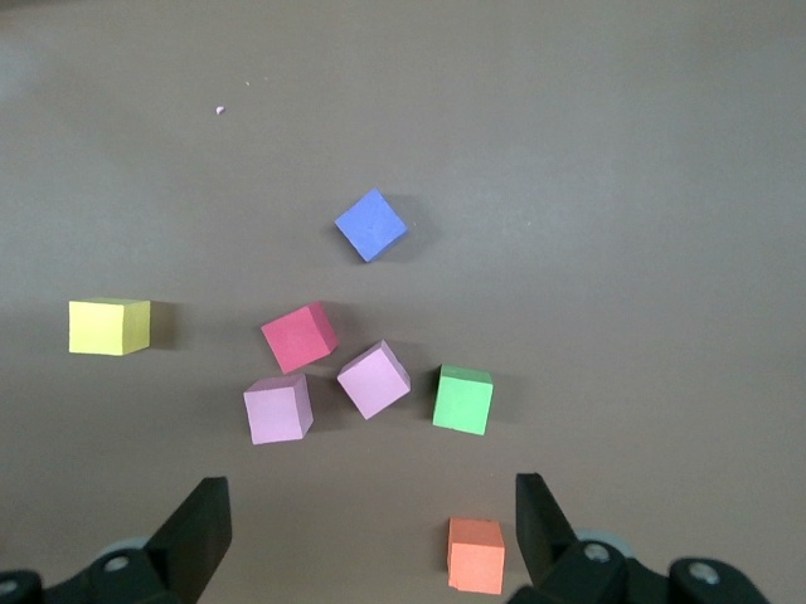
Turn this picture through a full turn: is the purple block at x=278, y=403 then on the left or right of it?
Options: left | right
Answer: left
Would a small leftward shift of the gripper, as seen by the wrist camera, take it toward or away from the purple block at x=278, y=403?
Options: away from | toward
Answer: toward
